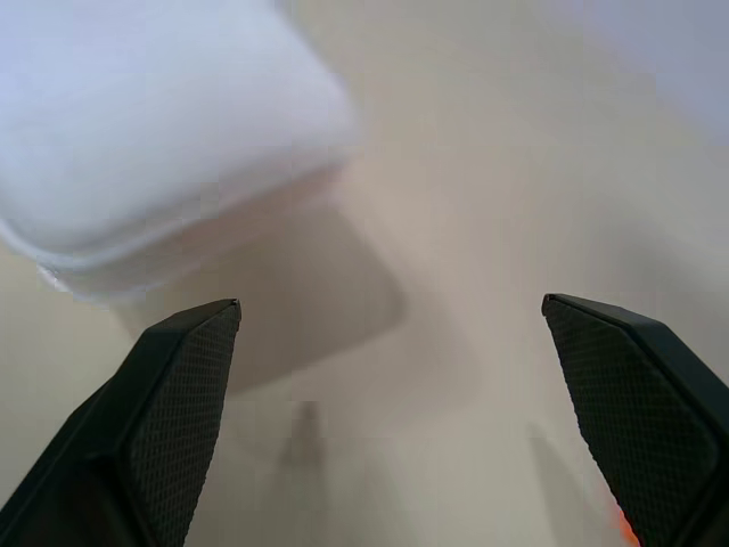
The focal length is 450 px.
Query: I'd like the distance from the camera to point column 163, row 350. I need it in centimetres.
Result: 6.9
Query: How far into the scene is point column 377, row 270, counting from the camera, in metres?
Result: 0.161
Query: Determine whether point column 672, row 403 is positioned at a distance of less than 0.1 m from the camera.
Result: yes
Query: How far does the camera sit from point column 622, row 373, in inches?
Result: 2.8
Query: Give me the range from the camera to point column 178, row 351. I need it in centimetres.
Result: 6.9
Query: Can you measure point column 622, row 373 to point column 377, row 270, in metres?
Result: 0.098
